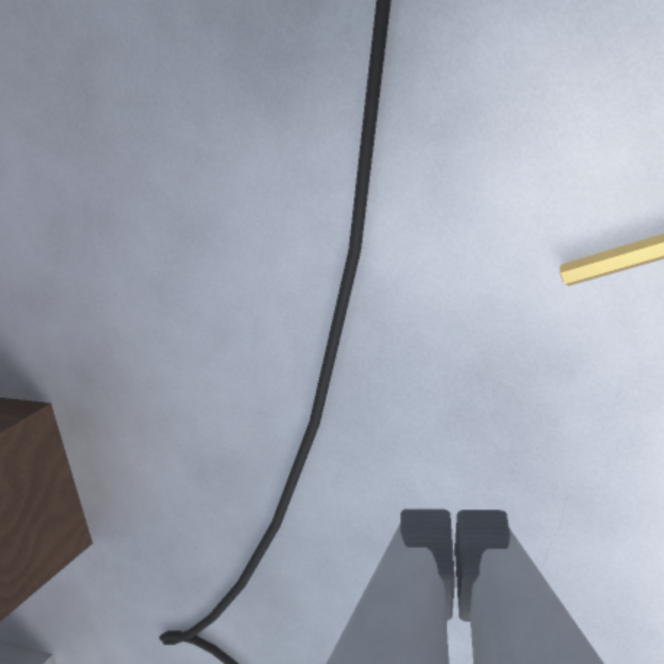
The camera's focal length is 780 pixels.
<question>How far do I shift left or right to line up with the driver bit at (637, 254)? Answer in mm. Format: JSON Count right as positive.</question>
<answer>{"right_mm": 43}</answer>
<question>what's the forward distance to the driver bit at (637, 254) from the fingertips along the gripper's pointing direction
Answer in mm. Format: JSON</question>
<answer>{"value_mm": 58}</answer>
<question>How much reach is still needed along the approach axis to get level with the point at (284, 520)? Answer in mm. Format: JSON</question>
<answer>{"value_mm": 83}</answer>
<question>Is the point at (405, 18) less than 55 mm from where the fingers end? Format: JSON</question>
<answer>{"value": false}</answer>
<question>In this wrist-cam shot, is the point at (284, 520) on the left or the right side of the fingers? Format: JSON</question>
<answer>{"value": "left"}</answer>
